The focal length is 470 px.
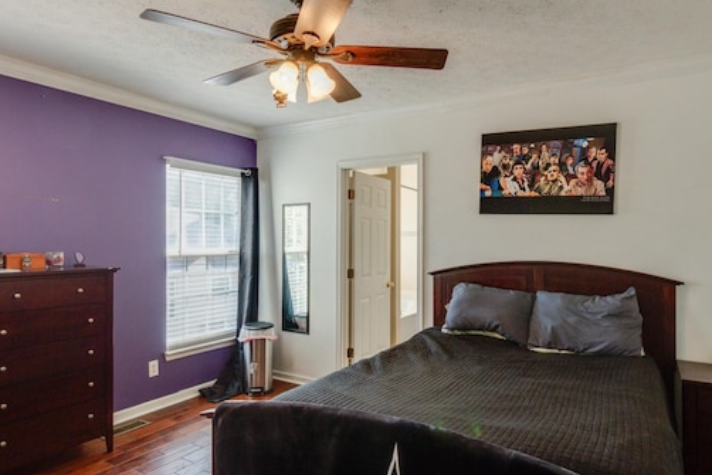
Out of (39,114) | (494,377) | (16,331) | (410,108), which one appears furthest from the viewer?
(410,108)

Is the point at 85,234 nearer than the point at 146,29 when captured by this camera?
No

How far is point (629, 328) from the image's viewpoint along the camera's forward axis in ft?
8.61

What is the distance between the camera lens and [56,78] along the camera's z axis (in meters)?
3.20

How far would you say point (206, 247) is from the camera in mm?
4199

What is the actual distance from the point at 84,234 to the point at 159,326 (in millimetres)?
924

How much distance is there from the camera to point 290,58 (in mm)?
2058

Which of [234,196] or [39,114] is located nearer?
[39,114]

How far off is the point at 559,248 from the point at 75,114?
135 inches

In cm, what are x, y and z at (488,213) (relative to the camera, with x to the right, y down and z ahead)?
(99, -17, 346)

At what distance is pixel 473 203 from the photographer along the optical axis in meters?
3.55

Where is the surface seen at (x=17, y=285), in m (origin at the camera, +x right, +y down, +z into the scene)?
(-1.85, 0.27, 2.67)

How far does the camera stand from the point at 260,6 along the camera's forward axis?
7.42ft

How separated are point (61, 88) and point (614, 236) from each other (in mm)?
3764

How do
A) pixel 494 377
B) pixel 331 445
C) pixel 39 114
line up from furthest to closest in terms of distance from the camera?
pixel 39 114
pixel 494 377
pixel 331 445

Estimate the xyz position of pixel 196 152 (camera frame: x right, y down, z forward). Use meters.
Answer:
(-1.36, -0.72, 4.14)

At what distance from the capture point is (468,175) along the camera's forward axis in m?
3.58

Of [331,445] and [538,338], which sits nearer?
[331,445]

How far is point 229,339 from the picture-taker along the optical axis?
14.5 ft

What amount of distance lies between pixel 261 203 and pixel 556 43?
303cm

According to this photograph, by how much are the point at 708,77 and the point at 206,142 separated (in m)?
3.72

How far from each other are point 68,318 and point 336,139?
247 centimetres

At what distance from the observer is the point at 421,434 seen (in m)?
1.24
